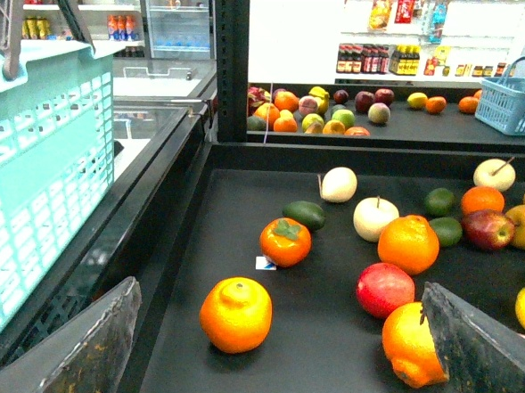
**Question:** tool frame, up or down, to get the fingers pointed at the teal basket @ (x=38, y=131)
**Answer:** down

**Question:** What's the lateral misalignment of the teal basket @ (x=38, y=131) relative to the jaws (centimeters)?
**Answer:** left 19.7 centimeters

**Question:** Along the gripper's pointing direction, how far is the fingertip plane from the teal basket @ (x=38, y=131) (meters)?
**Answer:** 0.235 meters

